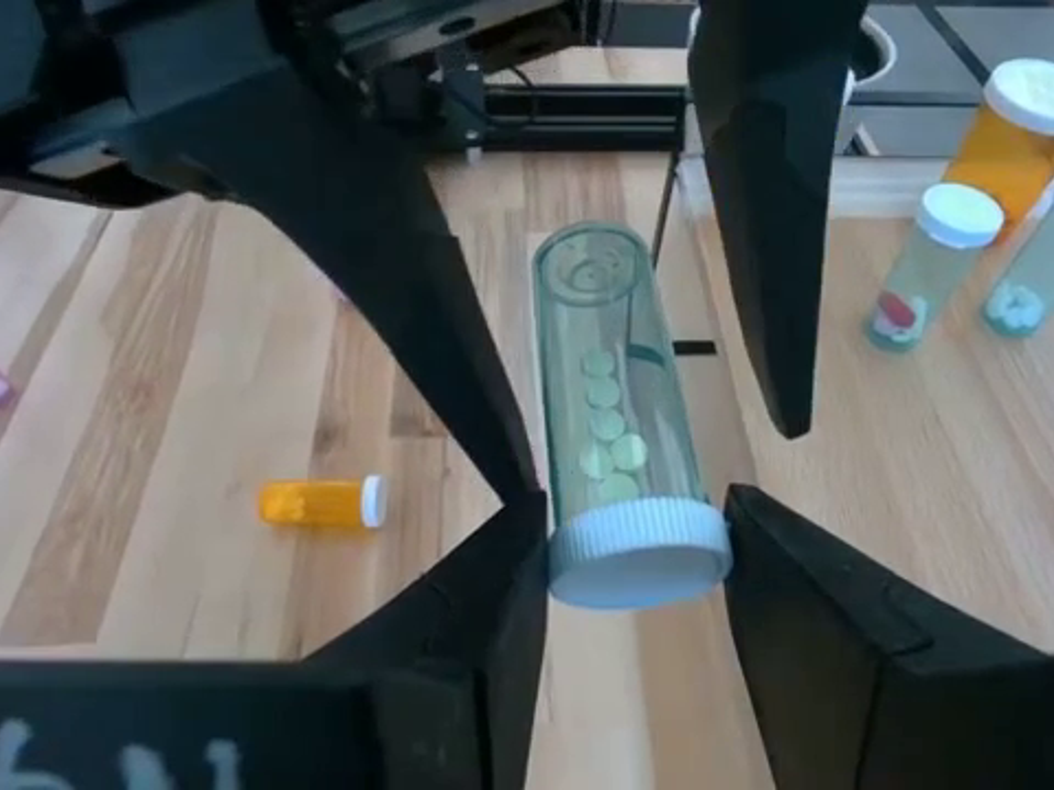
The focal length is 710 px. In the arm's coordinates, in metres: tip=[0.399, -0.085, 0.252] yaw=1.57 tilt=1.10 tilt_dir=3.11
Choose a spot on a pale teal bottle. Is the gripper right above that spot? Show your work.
Pale teal bottle: pixel (607, 396)
Spot straight below the gripper: (632, 516)
Error right in the picture ≈ -0.004 m
Error up in the picture ≈ 0.017 m
Picture right, in the arm's axes = (cos(yaw), sin(yaw)) = (cos(1.57), sin(1.57)) = (0.001, 1.000)
Picture up, in the arm's axes = (-sin(yaw), cos(yaw)) = (-1.000, 0.001)
Move = error right × picture right + error up × picture up = -0.004 × (0.001, 1.000) + 0.017 × (-1.000, 0.001) = (-0.017, -0.004) m
New position = tip + move = (0.399, -0.085) + (-0.017, -0.004) = (0.382, -0.089) m
Distance to move = √((-0.017)² + (-0.004)²) = 0.017 m
Lined up (within 0.02 m)? 0.017 < 0.02, so yes
